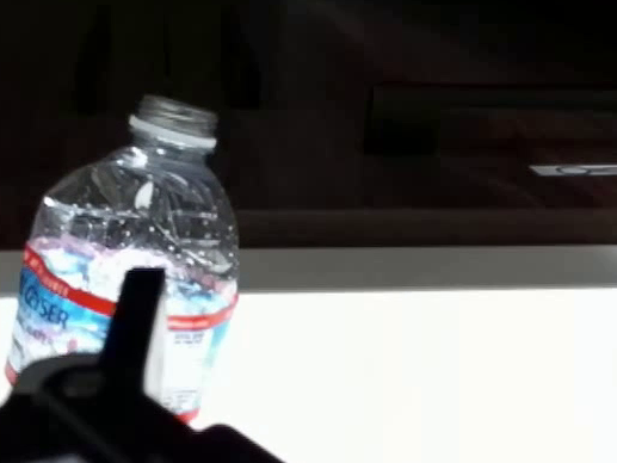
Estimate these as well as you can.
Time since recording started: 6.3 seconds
### depth of pixel column 346, row 344
0.343 metres

### Check: the bottle located at column 135, row 222 nearer than 0.6 metres to camera? (yes/no)
yes

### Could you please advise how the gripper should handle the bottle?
Please grip it gently around its body and keep it upright, as the thin plastic could crush and the open top could spill.

### Which is at a greater distance from the camera, pixel column 90, row 328 or the spot located at column 409, row 314?
the spot located at column 409, row 314

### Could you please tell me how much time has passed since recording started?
It has been 6.3 seconds since recording started.

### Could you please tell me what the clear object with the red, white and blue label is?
It is a clear plastic water bottle without a cap.

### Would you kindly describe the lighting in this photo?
The contrast is harsh, with a very dark upper area and an overexposed white area at the lower right.

